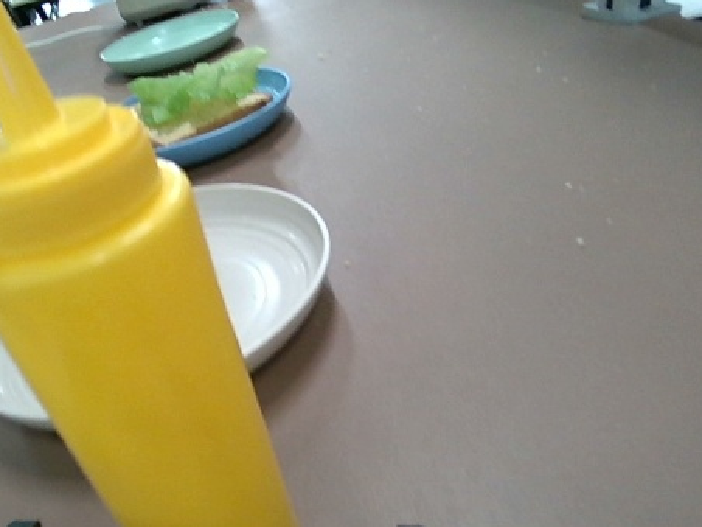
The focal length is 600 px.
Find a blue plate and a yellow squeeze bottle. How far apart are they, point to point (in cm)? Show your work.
Blue plate: at (190, 153), depth ≈ 47.3 cm
Yellow squeeze bottle: at (86, 266), depth ≈ 9.9 cm
Offset across the image ≈ 12.6 cm
Depth offset = 47.3 - 9.9 = 37.4 cm
Distance = sqrt(offset across the image^2 + depth offset^2) = sqrt(12.6^2 + 37.4^2) = 39.5 cm
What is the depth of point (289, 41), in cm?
73.9
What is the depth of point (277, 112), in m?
0.500
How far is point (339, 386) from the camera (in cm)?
25.2
